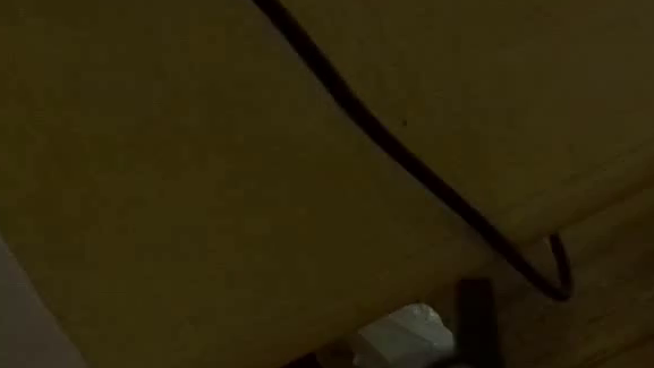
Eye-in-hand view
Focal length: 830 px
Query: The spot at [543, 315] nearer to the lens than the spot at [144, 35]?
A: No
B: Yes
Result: A: No
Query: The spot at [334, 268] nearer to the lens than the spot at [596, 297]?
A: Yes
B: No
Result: A: Yes
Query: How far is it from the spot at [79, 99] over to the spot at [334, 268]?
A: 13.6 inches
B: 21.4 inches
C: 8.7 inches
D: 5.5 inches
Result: D: 5.5 inches
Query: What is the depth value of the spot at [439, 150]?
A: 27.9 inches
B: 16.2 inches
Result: B: 16.2 inches
